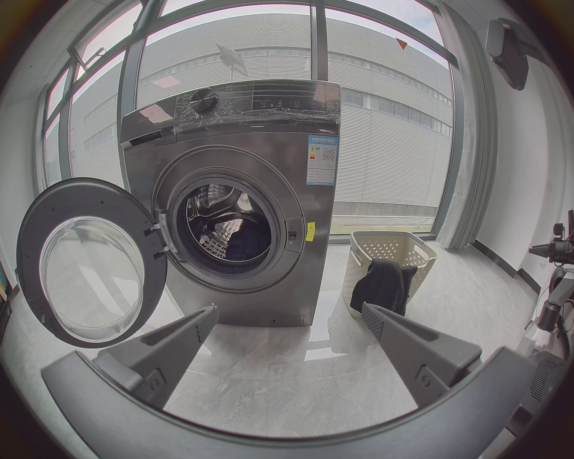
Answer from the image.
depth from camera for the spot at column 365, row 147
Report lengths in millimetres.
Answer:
1008 millimetres or so.
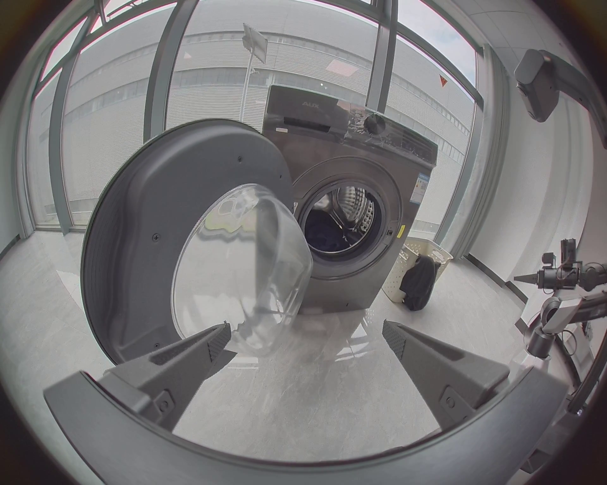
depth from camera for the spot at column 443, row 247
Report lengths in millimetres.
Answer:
1633 millimetres or so.
